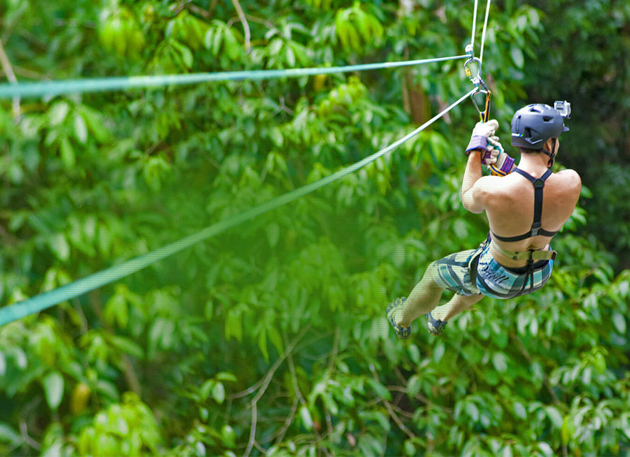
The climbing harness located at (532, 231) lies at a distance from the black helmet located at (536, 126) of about 0.50 m.
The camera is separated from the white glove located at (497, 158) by 4.71 m.
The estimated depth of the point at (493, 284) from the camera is 4.80 m.
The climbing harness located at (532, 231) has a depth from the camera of 4.65 m.
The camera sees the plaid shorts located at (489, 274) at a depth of 4.81 m.
